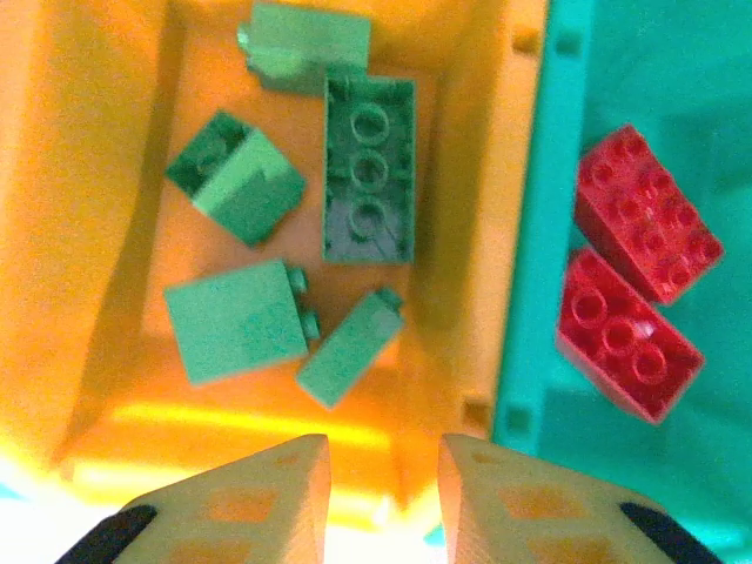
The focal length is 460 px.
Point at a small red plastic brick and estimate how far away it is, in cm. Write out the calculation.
Location: (632, 214)
Opposite edges: (589, 152), (688, 287)
Apparent size = sqrt((688 - 589)**2 + (287 - 152)**2) = 167 px
Actual size ~ 6.1 cm
Depth = focal length * actual size / apparent size = 460 * 6.1 / 167 = 16.8 cm
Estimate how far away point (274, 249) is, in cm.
17.2
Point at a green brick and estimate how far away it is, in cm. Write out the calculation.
Location: (346, 355)
Opposite edges: (312, 394), (397, 295)
Apparent size = sqrt((397 - 312)**2 + (394 - 295)**2) = 130 px
Actual size ~ 4.2 cm
Depth = focal length * actual size / apparent size = 460 * 4.2 / 130 = 14.9 cm
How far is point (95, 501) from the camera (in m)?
0.133
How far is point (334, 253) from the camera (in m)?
0.154
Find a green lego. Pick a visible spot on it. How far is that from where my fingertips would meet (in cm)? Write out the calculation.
Where the fingertips would meet: at (384, 457), depth ~ 9.3 cm
Green lego: at (239, 322), depth ~ 14.3 cm
Ahead = object depth - fingertip depth = 14.3 - 9.3 = 5.0 cm
Right of the fingertips ~ -4.4 cm
Down from the fingertips ~ -2.3 cm
Total distance = sqrt(ahead**2 + right**2 + down**2) = sqrt(5.0**2 + (-4.4)**2 + (-2.3)**2) = 7.0 cm
